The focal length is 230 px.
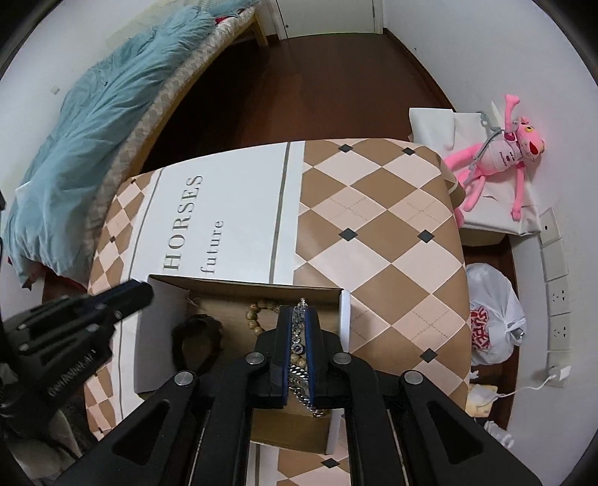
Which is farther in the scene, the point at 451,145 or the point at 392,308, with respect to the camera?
the point at 451,145

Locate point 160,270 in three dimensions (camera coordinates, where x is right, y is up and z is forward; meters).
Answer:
(-0.181, -0.021, 0.266)

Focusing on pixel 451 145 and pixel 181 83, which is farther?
pixel 181 83

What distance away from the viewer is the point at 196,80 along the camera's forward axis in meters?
0.727

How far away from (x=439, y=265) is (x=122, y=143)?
0.714 meters

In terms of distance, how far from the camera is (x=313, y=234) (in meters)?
0.240

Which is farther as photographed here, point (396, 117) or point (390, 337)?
point (396, 117)

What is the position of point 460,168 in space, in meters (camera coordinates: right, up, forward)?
(0.455, 0.239, 0.490)

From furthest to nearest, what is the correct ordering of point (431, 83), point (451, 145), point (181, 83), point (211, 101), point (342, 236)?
1. point (211, 101)
2. point (431, 83)
3. point (181, 83)
4. point (451, 145)
5. point (342, 236)

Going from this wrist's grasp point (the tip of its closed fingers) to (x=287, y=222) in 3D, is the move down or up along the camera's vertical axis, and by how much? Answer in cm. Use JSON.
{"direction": "up", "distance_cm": 7.1}

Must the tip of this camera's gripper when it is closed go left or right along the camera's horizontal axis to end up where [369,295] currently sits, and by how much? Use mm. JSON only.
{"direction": "right", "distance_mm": 67}

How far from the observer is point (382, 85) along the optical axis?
3.091 feet

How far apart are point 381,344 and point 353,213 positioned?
0.446 ft

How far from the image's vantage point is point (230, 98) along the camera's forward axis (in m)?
1.119

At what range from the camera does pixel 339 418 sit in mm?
117

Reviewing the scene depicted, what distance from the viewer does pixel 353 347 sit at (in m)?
0.196

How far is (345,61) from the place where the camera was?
108.7 centimetres

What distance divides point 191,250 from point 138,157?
474mm

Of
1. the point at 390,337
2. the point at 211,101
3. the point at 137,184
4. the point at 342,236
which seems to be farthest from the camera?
the point at 211,101

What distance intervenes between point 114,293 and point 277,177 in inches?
8.73

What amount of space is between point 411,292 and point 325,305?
8.5 centimetres

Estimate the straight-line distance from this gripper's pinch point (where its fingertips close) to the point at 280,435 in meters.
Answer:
0.104

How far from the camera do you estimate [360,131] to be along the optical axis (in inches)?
33.63

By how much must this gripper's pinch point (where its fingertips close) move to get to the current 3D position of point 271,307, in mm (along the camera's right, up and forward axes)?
(-25, -15, 86)

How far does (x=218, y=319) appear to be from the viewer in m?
0.228

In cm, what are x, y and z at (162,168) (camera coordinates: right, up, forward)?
(-24.1, 15.3, 34.0)
